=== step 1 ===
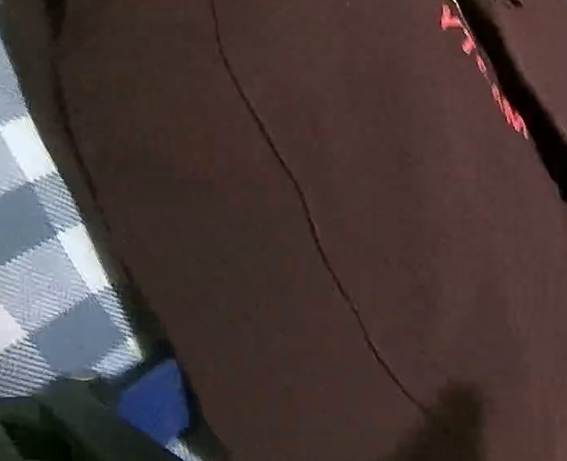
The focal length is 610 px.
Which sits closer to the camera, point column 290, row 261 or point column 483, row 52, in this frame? Point column 290, row 261
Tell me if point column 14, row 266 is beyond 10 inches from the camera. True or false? False
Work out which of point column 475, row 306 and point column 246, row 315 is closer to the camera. Point column 246, row 315
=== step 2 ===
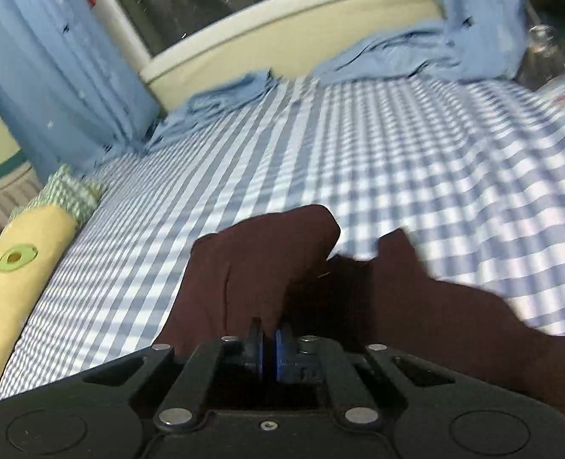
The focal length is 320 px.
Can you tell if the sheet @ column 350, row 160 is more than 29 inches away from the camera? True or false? False
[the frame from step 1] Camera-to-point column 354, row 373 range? 6.9 inches
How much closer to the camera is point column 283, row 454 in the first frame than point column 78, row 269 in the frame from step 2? 22.1 inches
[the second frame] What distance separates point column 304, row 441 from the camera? 1.9 inches
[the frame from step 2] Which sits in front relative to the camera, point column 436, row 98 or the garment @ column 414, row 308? The garment @ column 414, row 308
